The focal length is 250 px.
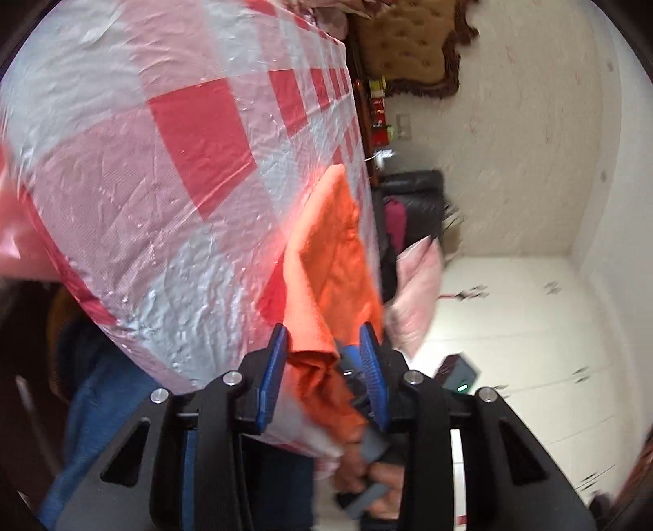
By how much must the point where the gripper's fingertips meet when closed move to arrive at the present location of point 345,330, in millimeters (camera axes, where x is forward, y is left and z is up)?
(145, -22, -33)

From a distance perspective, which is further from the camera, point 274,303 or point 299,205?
point 299,205

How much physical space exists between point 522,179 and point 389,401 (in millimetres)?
2042

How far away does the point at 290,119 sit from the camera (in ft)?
0.526

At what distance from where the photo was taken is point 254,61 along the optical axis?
0.108 m

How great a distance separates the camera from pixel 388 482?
182 millimetres

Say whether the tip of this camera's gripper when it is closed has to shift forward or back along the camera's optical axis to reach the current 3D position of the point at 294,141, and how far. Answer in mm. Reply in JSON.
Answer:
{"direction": "forward", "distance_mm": 39}

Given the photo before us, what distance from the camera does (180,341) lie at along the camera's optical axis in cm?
7.5

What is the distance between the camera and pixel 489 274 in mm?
1751

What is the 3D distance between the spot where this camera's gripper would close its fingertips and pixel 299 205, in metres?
0.098

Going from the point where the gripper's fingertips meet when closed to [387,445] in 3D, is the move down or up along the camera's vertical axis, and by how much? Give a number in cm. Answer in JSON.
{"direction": "down", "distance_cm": 13.9}

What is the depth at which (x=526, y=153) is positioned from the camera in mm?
1202

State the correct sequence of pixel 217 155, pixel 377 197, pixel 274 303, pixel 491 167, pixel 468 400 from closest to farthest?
pixel 468 400 → pixel 217 155 → pixel 274 303 → pixel 377 197 → pixel 491 167

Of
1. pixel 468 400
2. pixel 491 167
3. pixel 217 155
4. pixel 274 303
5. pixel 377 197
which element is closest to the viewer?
pixel 468 400

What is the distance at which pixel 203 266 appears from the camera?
0.088m

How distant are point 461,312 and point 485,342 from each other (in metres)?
0.294

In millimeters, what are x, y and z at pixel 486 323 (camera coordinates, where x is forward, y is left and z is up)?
(1462, -1120, -375)

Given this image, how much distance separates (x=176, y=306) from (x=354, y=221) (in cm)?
22.7

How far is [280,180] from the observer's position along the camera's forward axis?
0.494ft

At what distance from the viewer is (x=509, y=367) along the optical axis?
1.189m

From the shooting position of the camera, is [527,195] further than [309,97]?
Yes

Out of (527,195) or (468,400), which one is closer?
(468,400)

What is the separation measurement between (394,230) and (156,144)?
130.2 centimetres

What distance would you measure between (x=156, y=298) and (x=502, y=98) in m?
1.858

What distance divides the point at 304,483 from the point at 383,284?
937 millimetres

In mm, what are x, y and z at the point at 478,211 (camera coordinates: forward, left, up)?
(1637, -1169, 441)

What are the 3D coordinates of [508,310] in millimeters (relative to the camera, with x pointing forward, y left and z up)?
(1474, -1346, -298)
